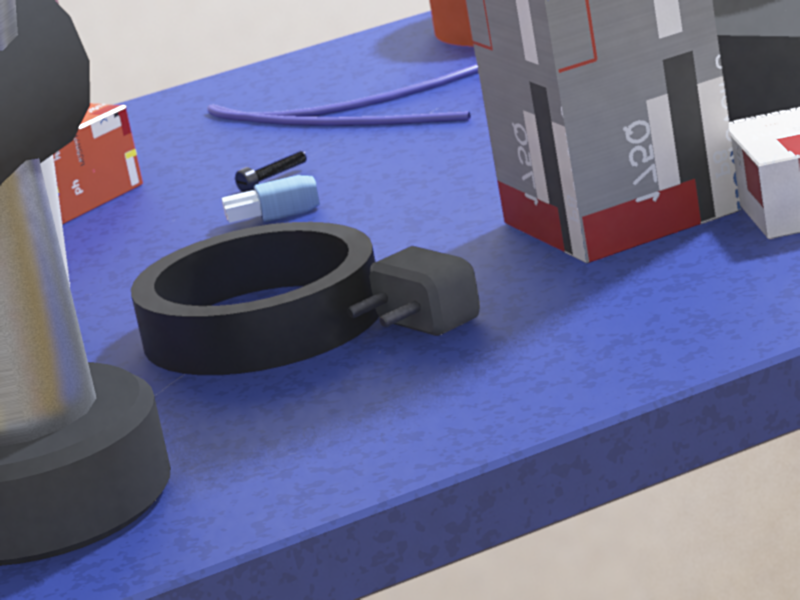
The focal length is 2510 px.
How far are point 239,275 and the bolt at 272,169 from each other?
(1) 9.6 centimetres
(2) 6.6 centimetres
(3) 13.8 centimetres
3
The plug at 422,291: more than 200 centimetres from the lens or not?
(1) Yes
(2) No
2
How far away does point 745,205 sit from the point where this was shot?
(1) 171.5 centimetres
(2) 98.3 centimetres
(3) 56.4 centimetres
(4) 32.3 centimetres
2
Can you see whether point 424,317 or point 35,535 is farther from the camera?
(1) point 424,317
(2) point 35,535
1
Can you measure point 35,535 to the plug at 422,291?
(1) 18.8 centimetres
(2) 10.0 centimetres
1
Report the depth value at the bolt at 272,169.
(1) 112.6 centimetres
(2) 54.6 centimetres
1
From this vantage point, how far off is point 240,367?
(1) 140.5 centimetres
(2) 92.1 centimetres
2
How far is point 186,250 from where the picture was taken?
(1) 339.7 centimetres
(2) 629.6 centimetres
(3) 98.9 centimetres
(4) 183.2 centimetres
3
